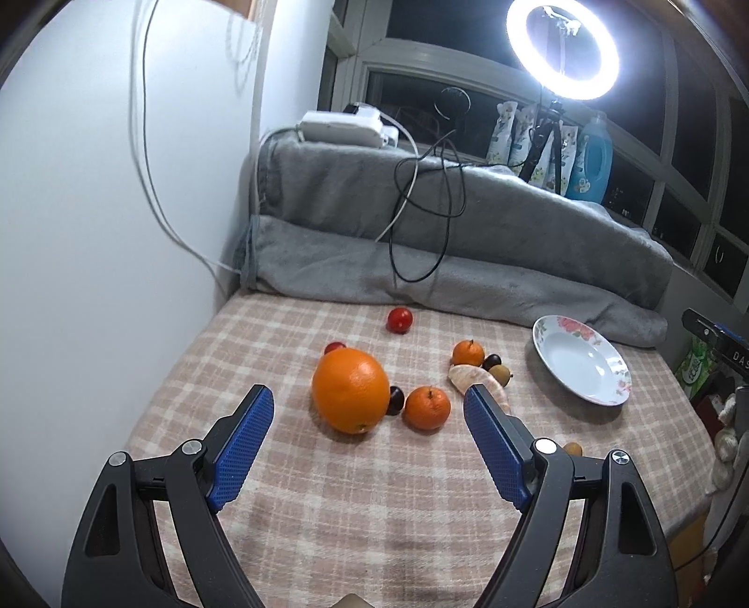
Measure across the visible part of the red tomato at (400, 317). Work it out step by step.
Real size ≈ 3.5 cm
Edges: (395, 333), (404, 307)
Size in pixels = sqrt((404 - 395)^2 + (333 - 307)^2) = 28 px
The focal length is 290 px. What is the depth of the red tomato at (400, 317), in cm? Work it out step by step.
Distance from the camera = focal length * real size / size in pixels = 290 * 3.5 / 28 = 36.2 cm
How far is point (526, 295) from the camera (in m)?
0.39
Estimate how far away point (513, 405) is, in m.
0.28
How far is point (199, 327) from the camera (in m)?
0.33
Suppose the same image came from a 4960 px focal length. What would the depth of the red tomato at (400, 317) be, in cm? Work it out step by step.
Distance from the camera = focal length * real size / size in pixels = 4960 * 3.5 / 28 = 620.0 cm
